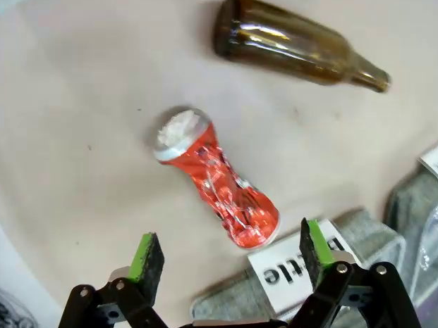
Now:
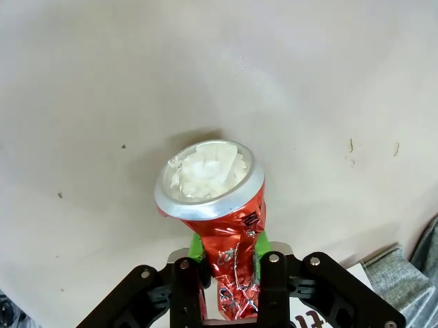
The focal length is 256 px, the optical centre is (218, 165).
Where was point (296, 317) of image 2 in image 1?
[278, 266]
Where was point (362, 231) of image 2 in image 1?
[324, 190]
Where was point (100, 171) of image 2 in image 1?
[119, 130]
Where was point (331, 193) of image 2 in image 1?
[287, 151]
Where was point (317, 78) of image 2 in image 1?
hidden
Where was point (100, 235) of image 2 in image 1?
[114, 184]
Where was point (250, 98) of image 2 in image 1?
[218, 79]
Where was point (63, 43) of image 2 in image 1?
[99, 43]
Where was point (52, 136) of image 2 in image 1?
[87, 105]
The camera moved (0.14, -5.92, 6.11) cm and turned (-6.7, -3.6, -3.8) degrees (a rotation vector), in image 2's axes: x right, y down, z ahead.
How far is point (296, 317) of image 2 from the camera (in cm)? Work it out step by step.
Match in image 1: (278, 266)
Lens distortion: too large to triangulate
Estimated depth: about 20.5 cm
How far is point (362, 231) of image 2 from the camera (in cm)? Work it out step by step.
Match in image 1: (324, 190)
Lens distortion: too large to triangulate
Estimated depth: about 21.7 cm
